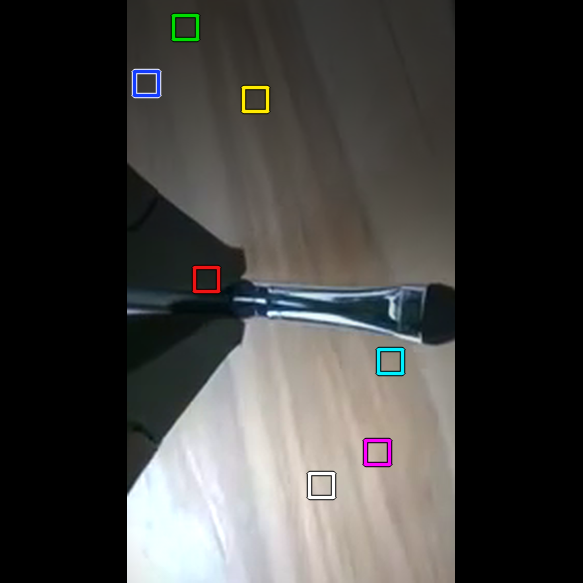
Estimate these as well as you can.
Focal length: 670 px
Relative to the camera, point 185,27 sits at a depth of 0.125 meters.
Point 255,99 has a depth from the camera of 0.121 meters.
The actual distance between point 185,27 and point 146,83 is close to 0.014 meters.
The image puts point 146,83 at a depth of 0.133 meters.
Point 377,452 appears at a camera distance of 0.124 meters.
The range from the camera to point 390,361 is 0.118 meters.
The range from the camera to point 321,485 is 0.132 meters.
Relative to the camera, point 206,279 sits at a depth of 0.090 meters.
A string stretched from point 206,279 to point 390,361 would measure 0.042 meters.
